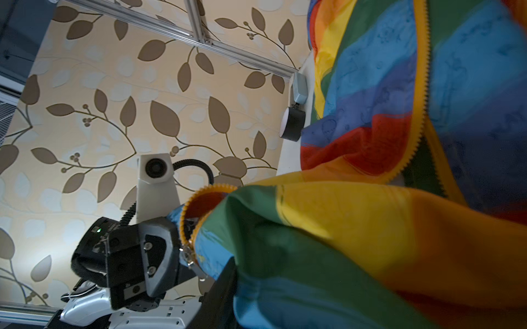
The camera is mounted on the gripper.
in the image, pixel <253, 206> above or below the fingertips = above
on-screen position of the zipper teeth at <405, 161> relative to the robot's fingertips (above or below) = above
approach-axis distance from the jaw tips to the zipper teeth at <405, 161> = 6.5cm
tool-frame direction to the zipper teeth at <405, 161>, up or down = up
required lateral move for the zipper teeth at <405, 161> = right
